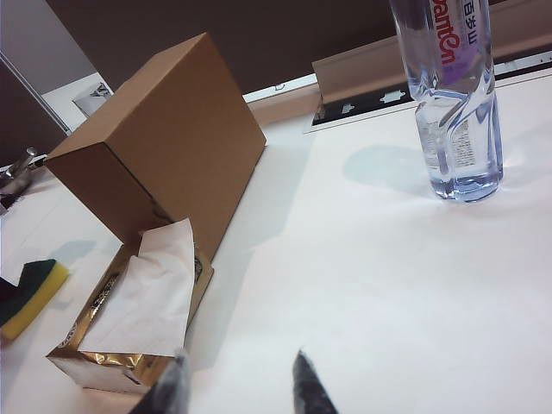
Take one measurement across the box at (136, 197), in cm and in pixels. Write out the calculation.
Real size ≈ 39.3 cm
Edges: (65, 372), (204, 33)
Size in the image = √((204 − 65)² + (372 − 33)²) = 366 px
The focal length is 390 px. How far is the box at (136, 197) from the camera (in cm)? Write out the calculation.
Depth = focal length × real size ÷ size in the image = 390 × 39.3 ÷ 366 = 41.9 cm
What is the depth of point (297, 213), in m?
0.444
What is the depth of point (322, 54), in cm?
63.1
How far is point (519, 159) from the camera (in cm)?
37.0
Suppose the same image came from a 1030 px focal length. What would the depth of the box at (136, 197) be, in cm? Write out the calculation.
Depth = focal length × real size ÷ size in the image = 1030 × 39.3 ÷ 366 = 110.6 cm
